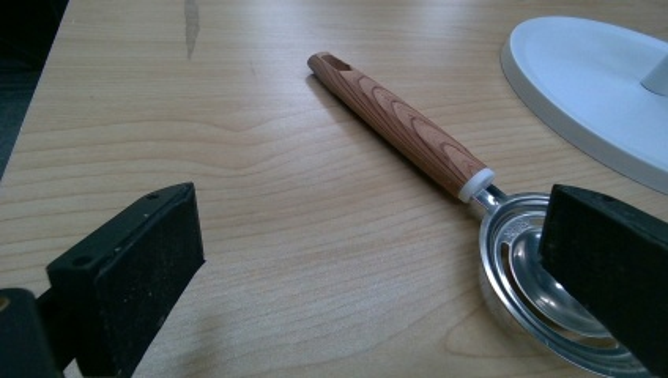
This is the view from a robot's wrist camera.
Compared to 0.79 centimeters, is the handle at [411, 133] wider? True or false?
True.
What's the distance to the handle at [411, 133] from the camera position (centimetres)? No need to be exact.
16 centimeters.
